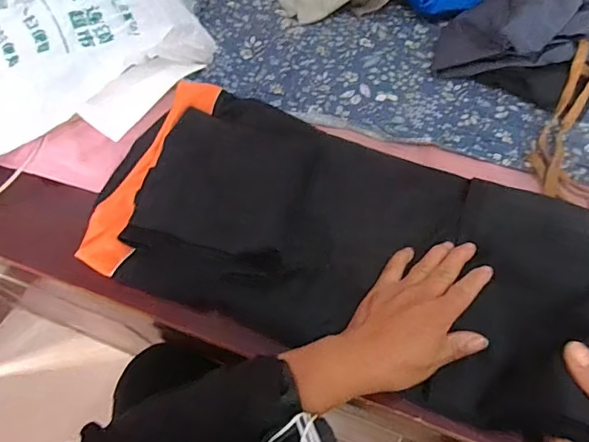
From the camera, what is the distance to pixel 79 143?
542 millimetres

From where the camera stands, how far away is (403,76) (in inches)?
22.06

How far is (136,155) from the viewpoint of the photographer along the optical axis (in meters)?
0.521

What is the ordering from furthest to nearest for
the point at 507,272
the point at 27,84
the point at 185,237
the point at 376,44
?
the point at 376,44 → the point at 27,84 → the point at 185,237 → the point at 507,272

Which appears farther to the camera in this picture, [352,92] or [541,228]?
[352,92]

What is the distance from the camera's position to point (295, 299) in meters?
0.413

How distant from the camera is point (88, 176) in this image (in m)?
0.532

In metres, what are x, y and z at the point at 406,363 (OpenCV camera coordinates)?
(0.086, 0.107, 0.344)

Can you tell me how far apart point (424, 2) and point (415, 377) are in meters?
0.490

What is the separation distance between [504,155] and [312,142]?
207 mm

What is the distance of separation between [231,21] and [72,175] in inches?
12.35

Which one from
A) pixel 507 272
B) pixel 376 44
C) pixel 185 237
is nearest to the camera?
pixel 507 272

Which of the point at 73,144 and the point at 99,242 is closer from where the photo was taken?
the point at 99,242

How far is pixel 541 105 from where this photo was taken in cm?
49.7

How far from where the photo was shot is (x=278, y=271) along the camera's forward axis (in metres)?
0.421

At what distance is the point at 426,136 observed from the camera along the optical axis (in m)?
0.490

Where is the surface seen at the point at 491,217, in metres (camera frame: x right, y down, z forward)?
(0.191, -0.004, 0.422)

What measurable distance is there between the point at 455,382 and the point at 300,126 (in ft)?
0.941

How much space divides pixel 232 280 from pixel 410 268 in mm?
167

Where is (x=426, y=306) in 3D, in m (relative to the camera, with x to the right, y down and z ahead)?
(0.110, 0.070, 0.369)

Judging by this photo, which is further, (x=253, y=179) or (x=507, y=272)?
(x=253, y=179)

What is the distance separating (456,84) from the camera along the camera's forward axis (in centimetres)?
54.0

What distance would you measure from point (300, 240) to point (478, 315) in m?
0.171
